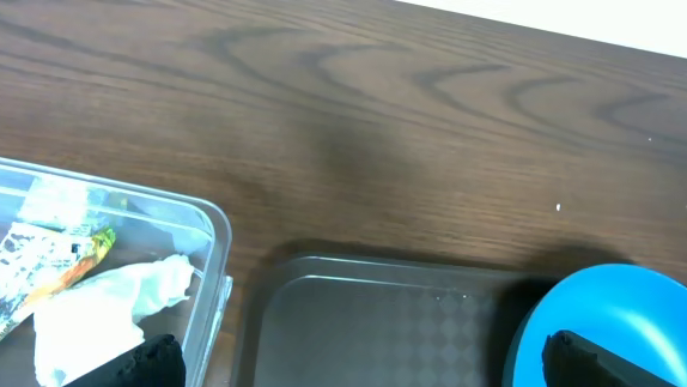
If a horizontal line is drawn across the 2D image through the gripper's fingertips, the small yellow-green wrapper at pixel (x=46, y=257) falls above it.
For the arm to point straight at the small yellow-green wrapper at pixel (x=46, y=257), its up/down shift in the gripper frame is 2 inches down.
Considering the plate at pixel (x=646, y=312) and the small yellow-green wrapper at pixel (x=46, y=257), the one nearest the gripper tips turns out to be the small yellow-green wrapper.
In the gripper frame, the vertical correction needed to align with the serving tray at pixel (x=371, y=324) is 5 inches down.
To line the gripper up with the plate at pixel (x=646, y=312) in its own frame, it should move 9 inches right and 5 inches down.
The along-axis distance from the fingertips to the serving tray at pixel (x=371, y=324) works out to 6 inches.
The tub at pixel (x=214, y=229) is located 5 inches from the end effector's fingertips.
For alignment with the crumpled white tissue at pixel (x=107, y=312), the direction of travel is left.
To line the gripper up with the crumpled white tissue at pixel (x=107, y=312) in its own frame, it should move 6 inches left and 3 inches down.
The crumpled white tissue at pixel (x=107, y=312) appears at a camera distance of 9 inches.
